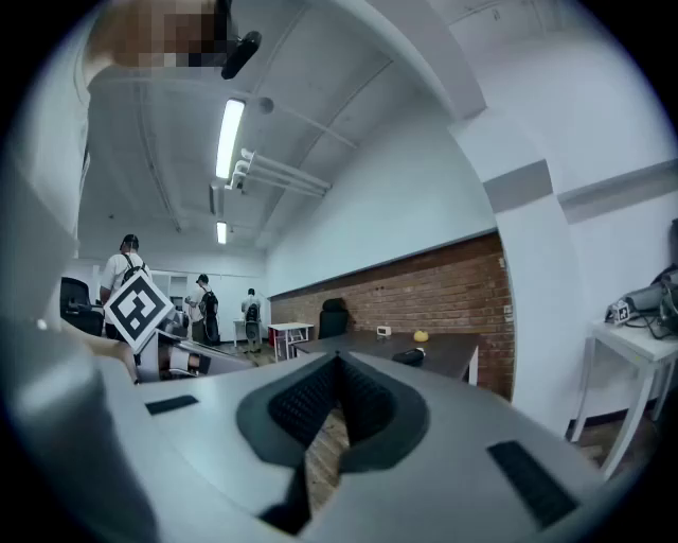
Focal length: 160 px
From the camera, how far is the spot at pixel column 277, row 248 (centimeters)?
417.5 centimeters
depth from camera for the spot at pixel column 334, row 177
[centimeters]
223.0 centimeters
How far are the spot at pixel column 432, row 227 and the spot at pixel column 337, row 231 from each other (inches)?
47.8 inches
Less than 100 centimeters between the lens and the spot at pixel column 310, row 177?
No
